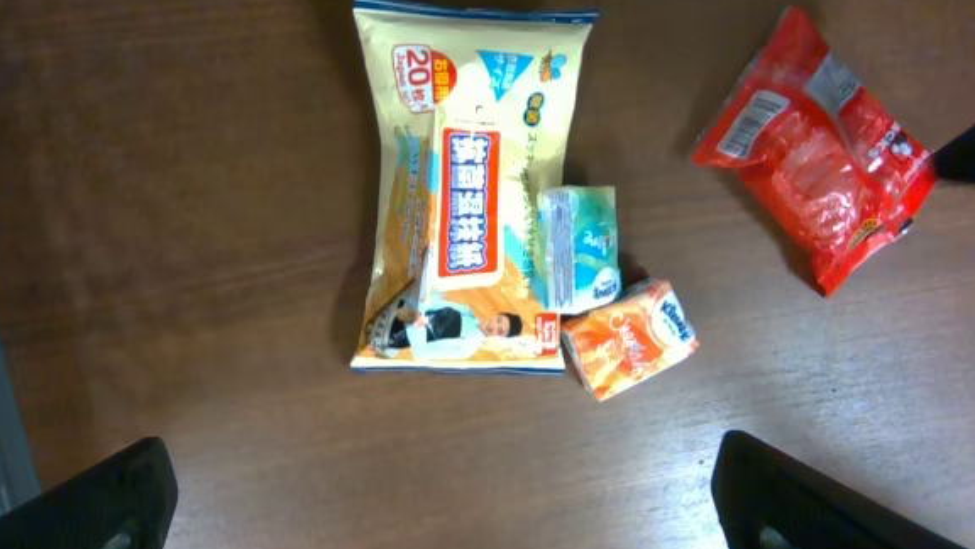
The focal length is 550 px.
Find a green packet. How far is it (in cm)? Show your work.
Position in the image: (576, 270)
Endpoints: (577, 187), (577, 312)
Size in the image = 312 − 187 = 125 px
True size ≈ 7.2 cm
Distance from the camera = focal length × true size / size in the image = 550 × 7.2 / 125 = 31.7 cm
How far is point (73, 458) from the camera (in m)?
0.348
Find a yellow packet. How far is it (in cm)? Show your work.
Position in the image: (471, 68)
Endpoints: (465, 370), (475, 11)
Size in the image = √((475 − 465)² + (370 − 11)²) = 359 px
True size ≈ 20.9 cm
Distance from the camera = focal length × true size / size in the image = 550 × 20.9 / 359 = 32.0 cm
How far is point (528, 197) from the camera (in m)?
0.334
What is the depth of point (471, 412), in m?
0.370
